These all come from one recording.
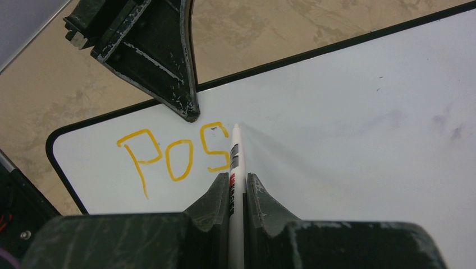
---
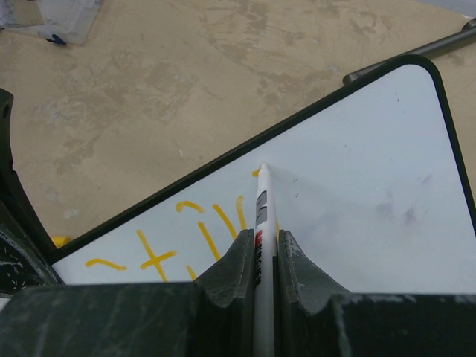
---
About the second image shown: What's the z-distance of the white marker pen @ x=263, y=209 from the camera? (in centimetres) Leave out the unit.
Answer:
14.9
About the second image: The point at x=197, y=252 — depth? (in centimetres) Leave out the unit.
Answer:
21.0
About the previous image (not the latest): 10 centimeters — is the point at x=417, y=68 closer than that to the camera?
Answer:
nope
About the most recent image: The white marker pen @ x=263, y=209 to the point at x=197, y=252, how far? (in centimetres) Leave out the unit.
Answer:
7.9
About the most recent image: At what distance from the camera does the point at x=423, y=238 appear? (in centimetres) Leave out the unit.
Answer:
22.0
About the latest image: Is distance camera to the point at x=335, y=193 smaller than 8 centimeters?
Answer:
nope
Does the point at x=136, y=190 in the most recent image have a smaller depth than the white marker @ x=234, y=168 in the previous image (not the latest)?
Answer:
nope
